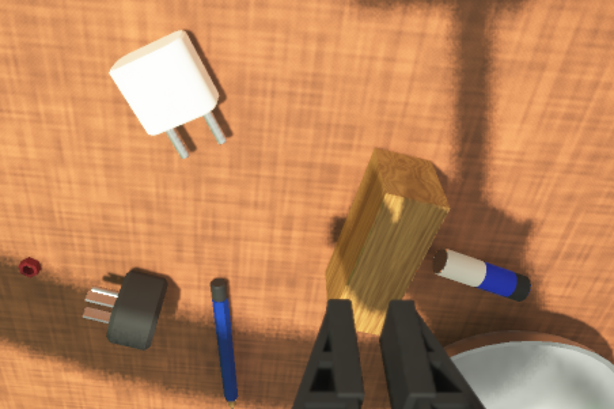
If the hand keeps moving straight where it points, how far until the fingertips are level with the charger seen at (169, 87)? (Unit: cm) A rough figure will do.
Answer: Estimated 11 centimetres.
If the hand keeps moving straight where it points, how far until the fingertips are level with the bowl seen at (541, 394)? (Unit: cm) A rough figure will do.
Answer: Estimated 8 centimetres.
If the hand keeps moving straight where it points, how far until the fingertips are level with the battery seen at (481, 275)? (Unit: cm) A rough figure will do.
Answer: Estimated 9 centimetres.
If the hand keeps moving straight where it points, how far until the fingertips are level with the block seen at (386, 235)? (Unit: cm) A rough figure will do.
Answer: Estimated 7 centimetres.
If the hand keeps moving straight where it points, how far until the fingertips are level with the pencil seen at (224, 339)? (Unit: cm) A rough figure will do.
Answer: Estimated 9 centimetres.
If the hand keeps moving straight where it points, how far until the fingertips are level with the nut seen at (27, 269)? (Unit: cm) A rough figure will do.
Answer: Estimated 11 centimetres.
